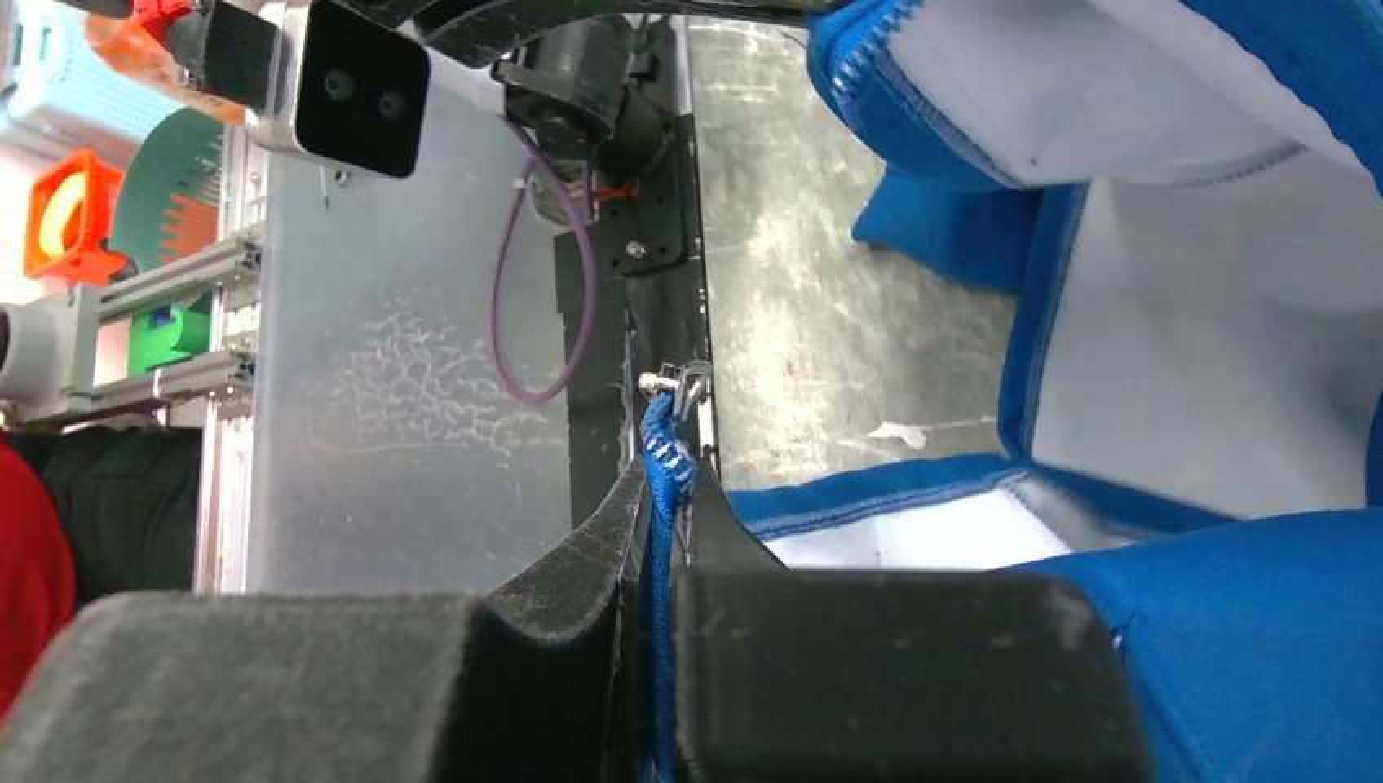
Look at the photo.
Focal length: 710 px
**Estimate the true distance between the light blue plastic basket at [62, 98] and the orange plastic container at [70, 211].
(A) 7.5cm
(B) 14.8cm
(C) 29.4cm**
(C)

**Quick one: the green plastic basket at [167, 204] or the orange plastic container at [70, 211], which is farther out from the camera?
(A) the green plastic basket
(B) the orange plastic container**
(B)

